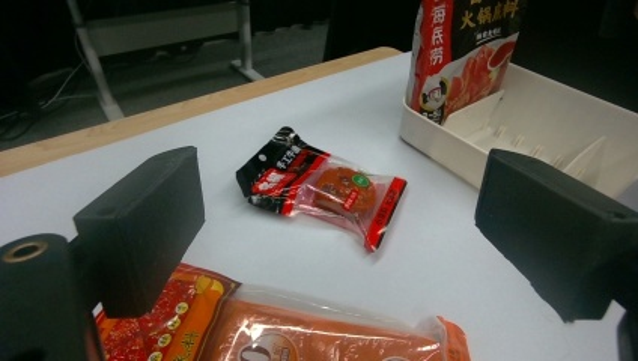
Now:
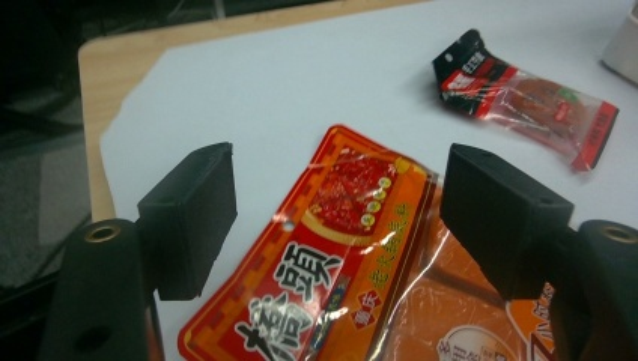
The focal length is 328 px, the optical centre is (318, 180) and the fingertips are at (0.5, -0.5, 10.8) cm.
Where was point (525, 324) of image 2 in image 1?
out of view
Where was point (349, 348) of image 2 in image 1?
out of view
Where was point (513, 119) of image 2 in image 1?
[316, 211]
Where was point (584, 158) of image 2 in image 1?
[369, 240]
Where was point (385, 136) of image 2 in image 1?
[196, 251]
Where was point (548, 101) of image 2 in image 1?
[342, 191]
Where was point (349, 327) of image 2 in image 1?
out of view
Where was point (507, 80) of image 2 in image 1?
[311, 174]
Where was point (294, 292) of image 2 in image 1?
out of view
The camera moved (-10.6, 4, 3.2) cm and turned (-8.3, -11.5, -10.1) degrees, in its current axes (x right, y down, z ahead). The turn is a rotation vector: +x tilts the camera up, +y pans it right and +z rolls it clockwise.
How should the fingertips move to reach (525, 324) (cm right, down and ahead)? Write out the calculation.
In image 1: out of view, so can't triangulate
Depth by eye ≈ 15.8 cm
Right of the camera = (x - centre x) * depth / focal length = (525 - 318) * 15.8 / 328 = 10.0 cm
Down from the camera = (y - centre y) * depth / focal length = (324 - 180) * 15.8 / 328 = 6.9 cm
From the fingertips = (right, down, depth) - fingertips = (10.0, 6.9, 15.8) - (0.5, -0.5, 10.8) = (9.5, 7.4, 5.0) cm
Would the fingertips close on that exact spot? no
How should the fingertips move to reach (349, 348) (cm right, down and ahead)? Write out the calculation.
In image 1: out of view, so can't triangulate
Depth by eye ≈ 15.5 cm
Right of the camera = (x - centre x) * depth / focal length = (349 - 318) * 15.5 / 328 = 1.5 cm
Down from the camera = (y - centre y) * depth / focal length = (348 - 180) * 15.5 / 328 = 7.9 cm
From the fingertips = (right, down, depth) - fingertips = (1.5, 7.9, 15.5) - (0.5, -0.5, 10.8) = (1.0, 8.4, 4.7) cm
Would the fingertips close on that exact spot? no
